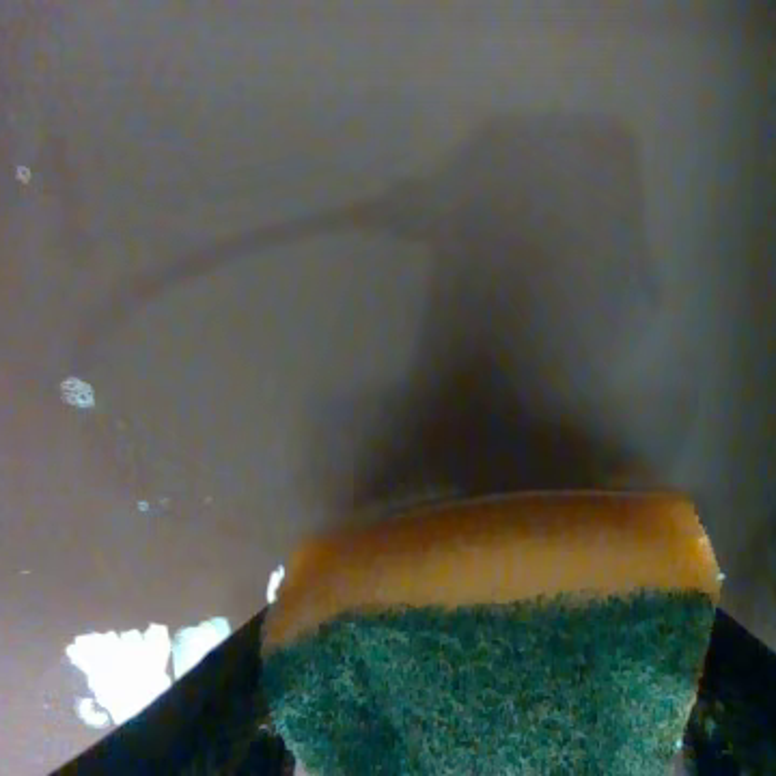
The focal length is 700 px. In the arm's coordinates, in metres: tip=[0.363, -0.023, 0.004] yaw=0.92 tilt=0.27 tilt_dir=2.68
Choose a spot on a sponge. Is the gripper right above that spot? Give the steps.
Sponge: at (488, 626)
Where the gripper would land: (487, 637)
Offset right in the image ≈ 0.002 m
Offset up in the image ≈ 0.013 m
Image right, in the arm's axes = (cos(yaw), sin(yaw)) = (cos(0.92), sin(0.92)) = (0.606, 0.796)
Image up, in the arm's axes = (-sin(yaw), cos(yaw)) = (-0.796, 0.606)
Move = offset right * image right + offset up * image up = 0.002 * (0.606, 0.796) + 0.013 * (-0.796, 0.606) = (-0.009, 0.009) m
Goal = tip + move = (0.363, -0.023) + (-0.009, 0.009) = (0.354, -0.014) m
Length of the move = sqrt((-0.009)^2 + 0.009^2) = 0.013 m
Lined up (within 0.02 m)? 0.013 < 0.02, so yes
